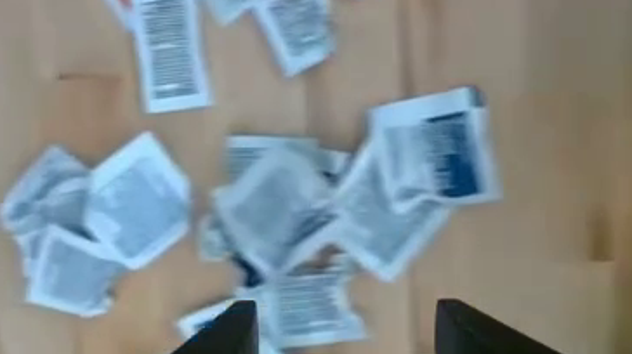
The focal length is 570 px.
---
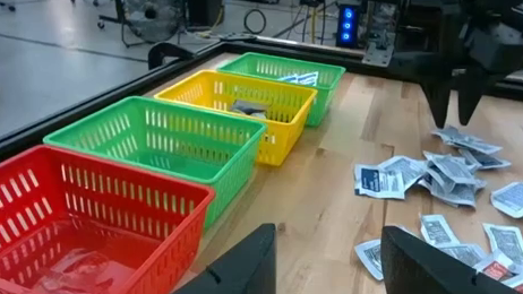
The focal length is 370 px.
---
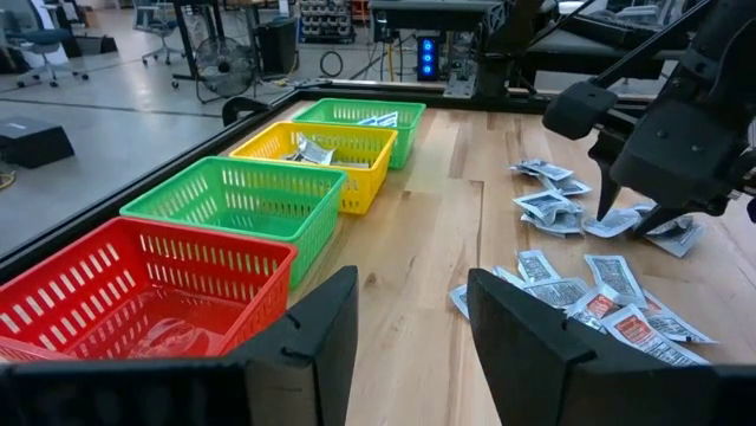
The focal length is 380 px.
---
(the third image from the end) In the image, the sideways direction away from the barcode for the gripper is right.
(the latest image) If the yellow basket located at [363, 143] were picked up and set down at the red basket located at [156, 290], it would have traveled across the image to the left.
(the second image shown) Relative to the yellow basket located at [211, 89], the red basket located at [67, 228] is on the left in the image.
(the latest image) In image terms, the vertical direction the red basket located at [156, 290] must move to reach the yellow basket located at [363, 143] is up.
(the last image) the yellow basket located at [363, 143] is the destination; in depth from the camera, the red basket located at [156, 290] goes farther
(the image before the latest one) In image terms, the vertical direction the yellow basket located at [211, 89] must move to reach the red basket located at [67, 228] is down.
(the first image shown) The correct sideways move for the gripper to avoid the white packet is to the right.
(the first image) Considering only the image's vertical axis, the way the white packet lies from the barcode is down.
